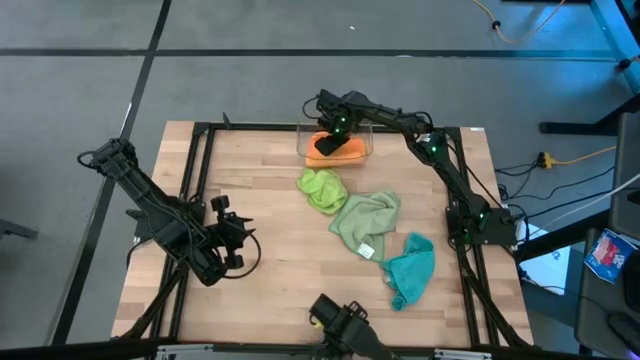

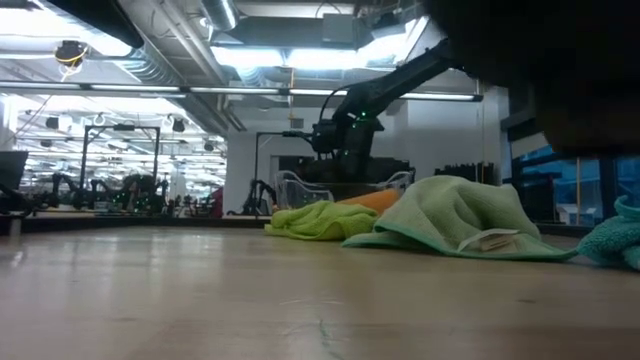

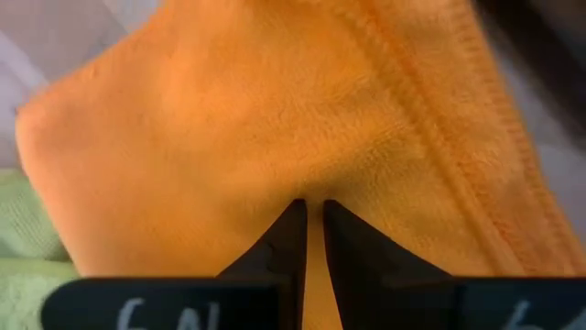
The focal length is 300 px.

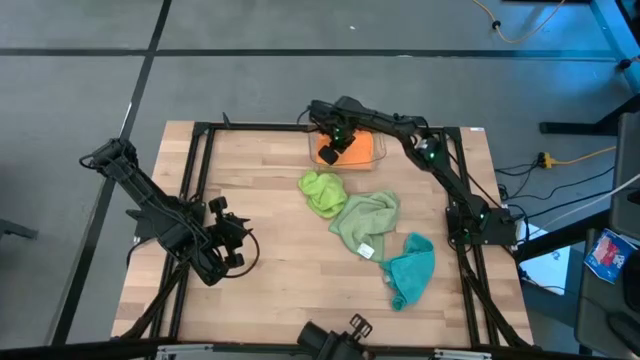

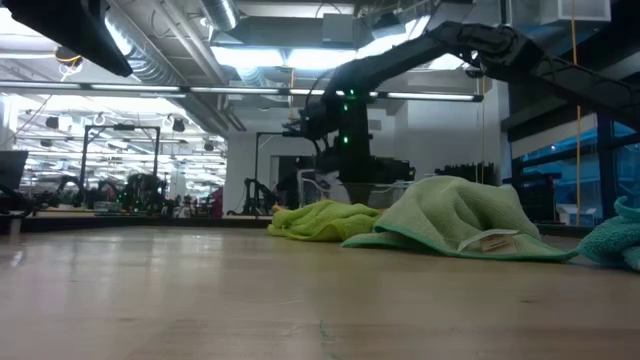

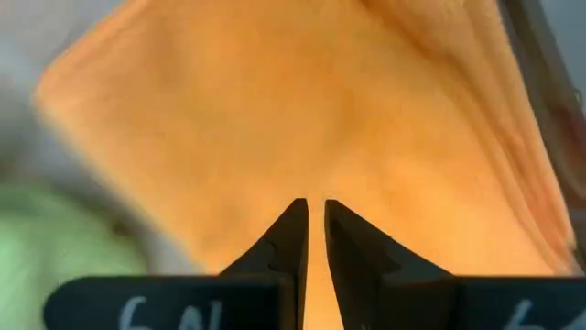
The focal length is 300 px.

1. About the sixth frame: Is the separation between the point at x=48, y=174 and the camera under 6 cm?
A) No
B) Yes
A) No
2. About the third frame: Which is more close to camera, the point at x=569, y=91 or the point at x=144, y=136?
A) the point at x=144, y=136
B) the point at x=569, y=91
B) the point at x=569, y=91
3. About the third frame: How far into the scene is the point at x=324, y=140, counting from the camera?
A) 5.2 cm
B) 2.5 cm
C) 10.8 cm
C) 10.8 cm
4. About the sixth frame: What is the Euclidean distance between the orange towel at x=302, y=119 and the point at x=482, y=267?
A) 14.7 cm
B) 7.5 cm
A) 14.7 cm
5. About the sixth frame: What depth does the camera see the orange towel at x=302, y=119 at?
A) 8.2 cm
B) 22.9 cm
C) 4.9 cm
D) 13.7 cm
D) 13.7 cm
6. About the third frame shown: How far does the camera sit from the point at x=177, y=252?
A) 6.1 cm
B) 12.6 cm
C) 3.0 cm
B) 12.6 cm
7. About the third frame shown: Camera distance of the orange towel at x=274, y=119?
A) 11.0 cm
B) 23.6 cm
A) 11.0 cm
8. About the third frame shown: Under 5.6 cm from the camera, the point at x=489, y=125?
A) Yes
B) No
B) No
